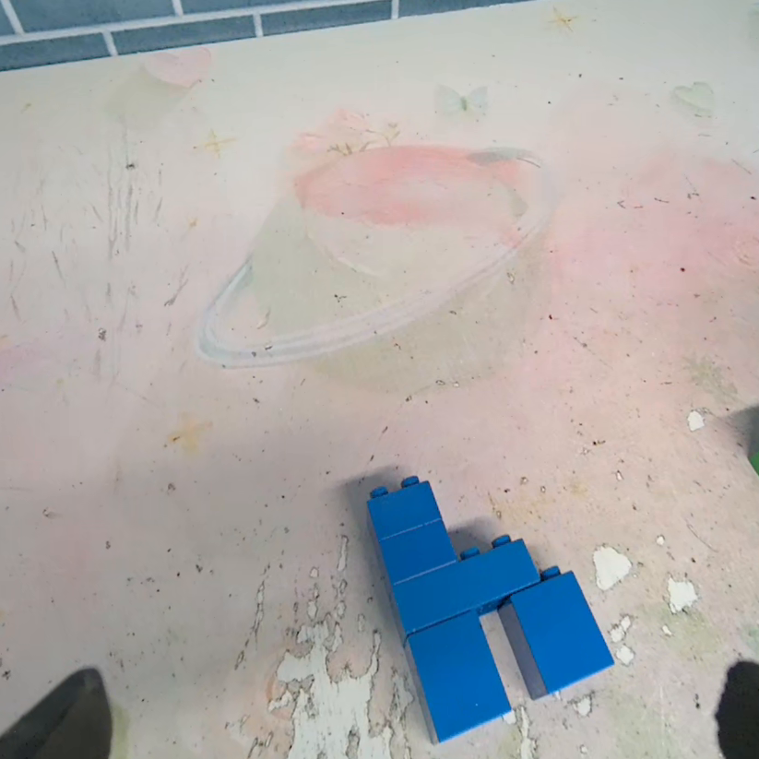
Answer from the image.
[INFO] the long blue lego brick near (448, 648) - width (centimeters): 3.2
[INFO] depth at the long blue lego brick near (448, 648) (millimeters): 261
